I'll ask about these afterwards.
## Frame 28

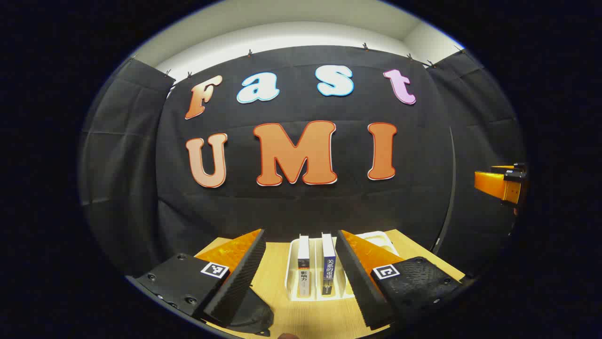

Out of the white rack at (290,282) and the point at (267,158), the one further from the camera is the point at (267,158).
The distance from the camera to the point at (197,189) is 735 millimeters.
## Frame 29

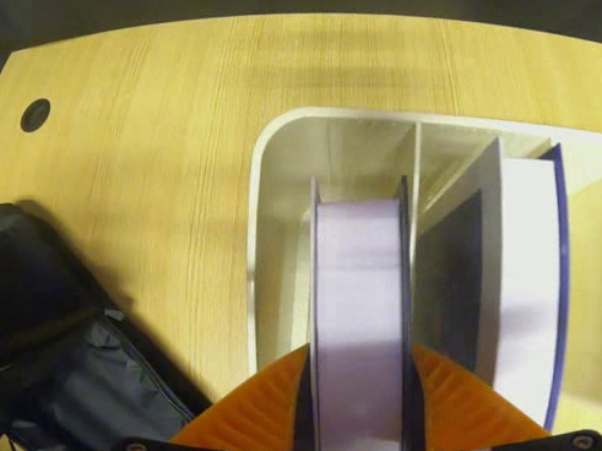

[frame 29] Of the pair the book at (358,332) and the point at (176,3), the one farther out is the point at (176,3).
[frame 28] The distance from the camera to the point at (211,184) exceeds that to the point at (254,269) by 619 millimeters.
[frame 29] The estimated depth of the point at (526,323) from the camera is 127 millimeters.
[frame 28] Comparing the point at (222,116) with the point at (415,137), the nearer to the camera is the point at (415,137).
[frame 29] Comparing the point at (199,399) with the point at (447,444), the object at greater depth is the point at (199,399).
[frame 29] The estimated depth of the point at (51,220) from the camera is 401 millimeters.
